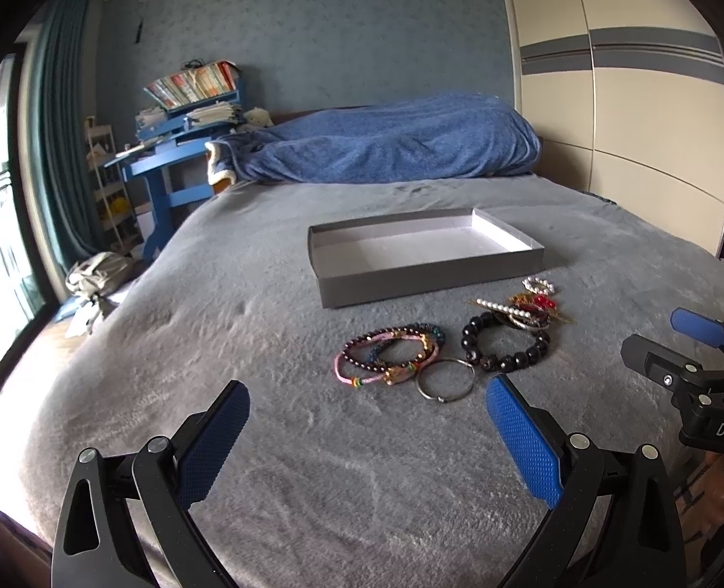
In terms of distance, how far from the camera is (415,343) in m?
0.251

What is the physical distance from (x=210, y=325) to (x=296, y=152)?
953mm

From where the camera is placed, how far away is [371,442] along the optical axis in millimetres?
167

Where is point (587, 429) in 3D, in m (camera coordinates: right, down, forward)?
(0.154, 0.092, 0.140)

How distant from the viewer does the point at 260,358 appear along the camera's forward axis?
244mm

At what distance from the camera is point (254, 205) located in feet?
2.561

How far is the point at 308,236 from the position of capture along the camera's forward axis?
40.8 cm

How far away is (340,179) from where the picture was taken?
1.052m

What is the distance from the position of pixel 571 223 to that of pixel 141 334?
0.795 meters

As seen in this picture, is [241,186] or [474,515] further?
[241,186]

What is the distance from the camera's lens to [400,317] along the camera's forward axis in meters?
0.283

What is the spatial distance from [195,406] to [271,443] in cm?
7.8

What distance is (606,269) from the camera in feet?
1.102

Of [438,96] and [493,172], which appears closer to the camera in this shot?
[493,172]

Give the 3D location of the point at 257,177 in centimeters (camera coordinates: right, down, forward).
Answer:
(-40.2, -45.1, 102.1)

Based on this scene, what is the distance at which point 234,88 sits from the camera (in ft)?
4.259

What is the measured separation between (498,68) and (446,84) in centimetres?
47.6

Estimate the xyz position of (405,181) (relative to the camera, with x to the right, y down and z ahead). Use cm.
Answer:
(16.3, -42.7, 105.5)

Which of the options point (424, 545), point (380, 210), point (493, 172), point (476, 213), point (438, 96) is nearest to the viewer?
point (424, 545)

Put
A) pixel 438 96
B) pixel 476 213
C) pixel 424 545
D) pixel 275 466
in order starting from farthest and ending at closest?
pixel 438 96 > pixel 476 213 > pixel 275 466 > pixel 424 545

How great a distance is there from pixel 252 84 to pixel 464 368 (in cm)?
201.1

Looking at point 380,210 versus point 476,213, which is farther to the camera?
point 380,210

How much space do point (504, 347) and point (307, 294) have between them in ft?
0.718
